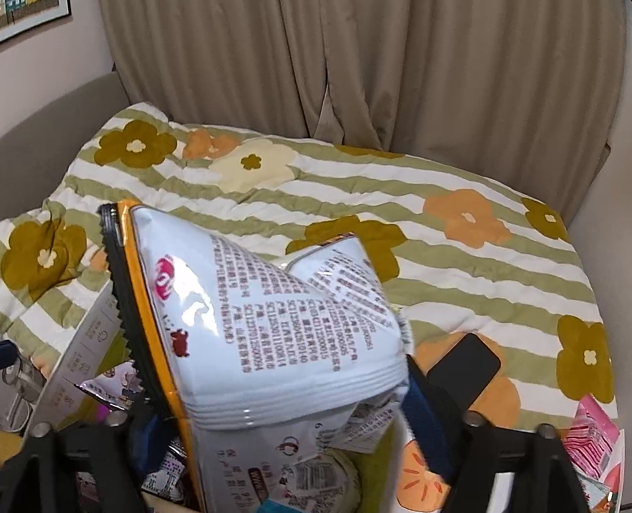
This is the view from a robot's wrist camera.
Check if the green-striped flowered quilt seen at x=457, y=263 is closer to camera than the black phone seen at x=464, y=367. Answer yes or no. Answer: no
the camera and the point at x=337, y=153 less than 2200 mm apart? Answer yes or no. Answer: yes
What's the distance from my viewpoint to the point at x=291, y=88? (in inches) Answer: 42.0 in
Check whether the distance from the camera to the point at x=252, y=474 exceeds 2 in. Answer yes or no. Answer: yes
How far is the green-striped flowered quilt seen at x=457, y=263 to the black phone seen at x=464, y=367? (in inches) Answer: 11.1 in
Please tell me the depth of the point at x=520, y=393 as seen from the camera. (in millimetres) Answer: 455 mm
